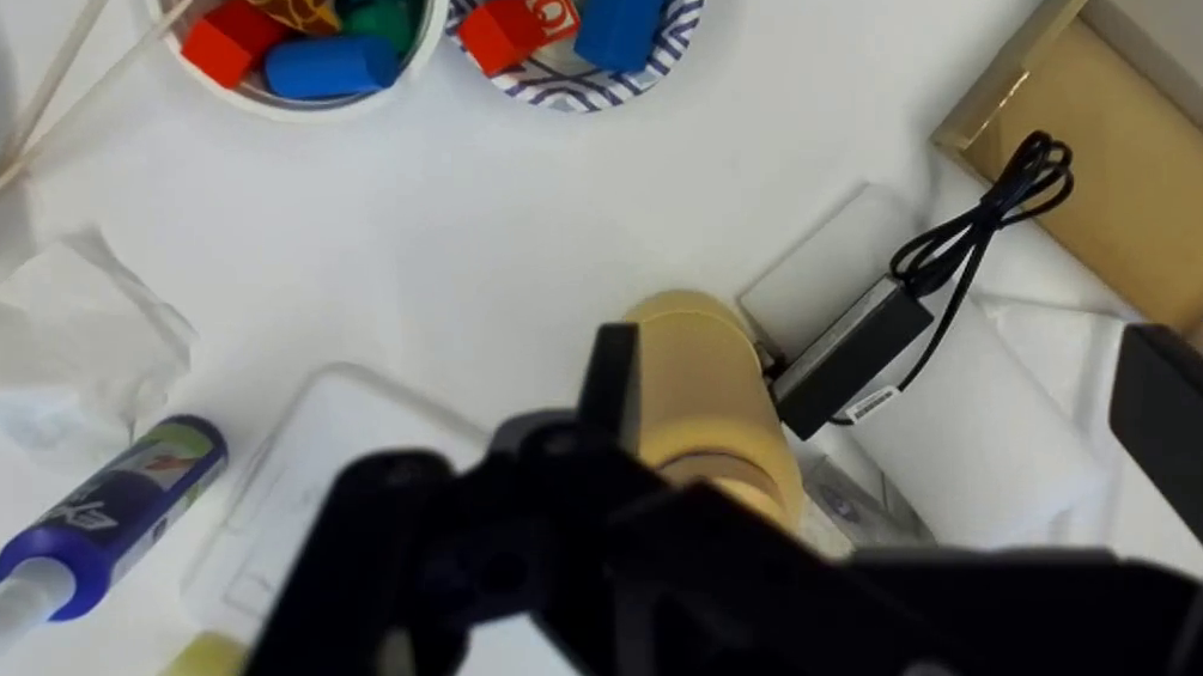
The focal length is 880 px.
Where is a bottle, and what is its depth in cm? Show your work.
Location: (66, 558)
Endpoints: (54, 508), (113, 582)
Size in pixels = √((113 − 54)² + (582 − 508)²) = 95 px
Actual size ≈ 4.8 cm
Depth = focal length × actual size ÷ size in pixels = 880 × 4.8 ÷ 95 = 44.5 cm
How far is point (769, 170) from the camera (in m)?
0.559
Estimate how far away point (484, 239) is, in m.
0.554
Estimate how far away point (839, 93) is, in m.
0.552
